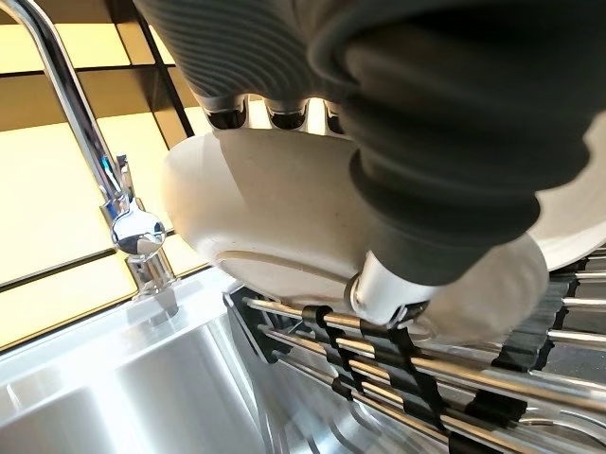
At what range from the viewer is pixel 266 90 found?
0.295 ft

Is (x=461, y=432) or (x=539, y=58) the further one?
(x=461, y=432)

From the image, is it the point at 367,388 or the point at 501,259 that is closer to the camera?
the point at 501,259

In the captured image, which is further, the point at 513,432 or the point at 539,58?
the point at 513,432

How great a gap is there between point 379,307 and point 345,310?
0.128 ft

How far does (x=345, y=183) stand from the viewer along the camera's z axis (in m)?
0.09

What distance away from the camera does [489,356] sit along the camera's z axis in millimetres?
113

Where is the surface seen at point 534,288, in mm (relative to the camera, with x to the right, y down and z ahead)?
(77, 15, 102)

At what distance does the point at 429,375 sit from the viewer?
11.7 centimetres

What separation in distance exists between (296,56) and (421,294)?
0.226 feet

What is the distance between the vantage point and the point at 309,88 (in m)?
0.09

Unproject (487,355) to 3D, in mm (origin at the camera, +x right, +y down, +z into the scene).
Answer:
(68, 42, 113)

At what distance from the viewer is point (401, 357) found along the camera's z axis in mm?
113

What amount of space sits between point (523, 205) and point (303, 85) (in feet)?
0.21

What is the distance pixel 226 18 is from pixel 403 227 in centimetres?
5.9

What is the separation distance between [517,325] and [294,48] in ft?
0.38

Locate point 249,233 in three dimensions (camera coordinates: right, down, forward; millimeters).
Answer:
(-23, -4, 115)

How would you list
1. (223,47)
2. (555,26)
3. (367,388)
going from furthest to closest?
(367,388), (223,47), (555,26)

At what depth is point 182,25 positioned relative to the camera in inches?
2.71

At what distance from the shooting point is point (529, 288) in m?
0.10

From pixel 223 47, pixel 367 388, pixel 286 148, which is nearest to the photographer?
pixel 223 47

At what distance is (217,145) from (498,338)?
127mm

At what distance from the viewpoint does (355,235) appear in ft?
0.31
